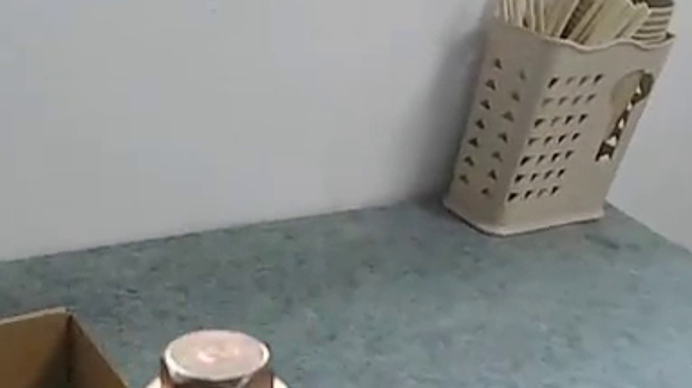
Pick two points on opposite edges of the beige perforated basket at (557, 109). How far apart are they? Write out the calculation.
Actual size ≈ 15.1 cm
Edges: (529, 229), (577, 46)
Size in pixels = sqrt((577 - 529)^2 + (229 - 46)^2) = 189 px
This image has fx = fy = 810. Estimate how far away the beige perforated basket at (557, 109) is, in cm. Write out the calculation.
Depth = focal length * actual size / size in pixels = 810 * 15.1 / 189 = 64.7 cm
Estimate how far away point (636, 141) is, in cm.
78.8
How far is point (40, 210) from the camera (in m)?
0.519
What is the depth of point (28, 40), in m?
0.456
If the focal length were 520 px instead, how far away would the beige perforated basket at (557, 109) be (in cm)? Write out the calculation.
Depth = focal length * actual size / size in pixels = 520 * 15.1 / 189 = 41.5 cm
